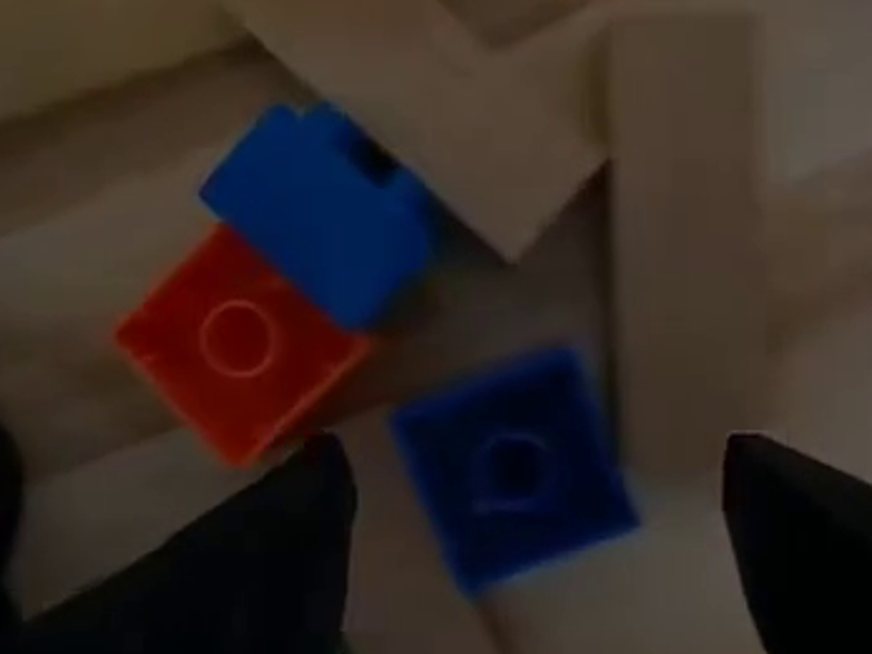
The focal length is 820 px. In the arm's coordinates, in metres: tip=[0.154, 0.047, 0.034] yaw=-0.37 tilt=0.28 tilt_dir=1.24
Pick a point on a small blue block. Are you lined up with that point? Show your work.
Small blue block: at (501, 441)
Going straight down, the gripper lands at: (533, 429)
Gap right in the picture ≈ -0.005 m
Gap up in the picture ≈ -0.002 m
Picture right, in the arm's axes = (cos(yaw), sin(yaw)) = (cos(-0.37), sin(-0.37)) = (0.932, -0.362)
Picture up, in the arm's axes = (-sin(yaw), cos(yaw)) = (0.362, 0.932)
Move = gap right · picture right + gap up · picture up = -0.005 · (0.932, -0.362) + (-0.002) · (0.362, 0.932) = (-0.005, 0.000) m
New position = tip + move = (0.154, 0.047) + (-0.005, 0.000) = (0.149, 0.047) m
Distance to move = √((-0.005)² + 0.000²) = 0.005 m
Lined up (within 0.02 m)? 0.005 < 0.02, so yes
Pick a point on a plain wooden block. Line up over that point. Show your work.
Plain wooden block: at (340, 13)
Going straight down, the gripper lands at: (533, 429)
Gap right in the picture ≈ -0.033 m
Gap up in the picture ≈ 0.070 m
Picture right, in the arm's axes = (cos(yaw), sin(yaw)) = (cos(-0.37), sin(-0.37)) = (0.932, -0.362)
Picture up, in the arm's axes = (-sin(yaw), cos(yaw)) = (0.362, 0.932)
Move = gap right · picture right + gap up · picture up = -0.033 · (0.932, -0.362) + 0.070 · (0.362, 0.932) = (-0.005, 0.077) m
New position = tip + move = (0.154, 0.047) + (-0.005, 0.077) = (0.149, 0.124) m
Distance to move = √((-0.005)² + 0.077²) = 0.077 m
Lined up before moving (within 0.02 m)? 0.077 ≥ 0.02, so no
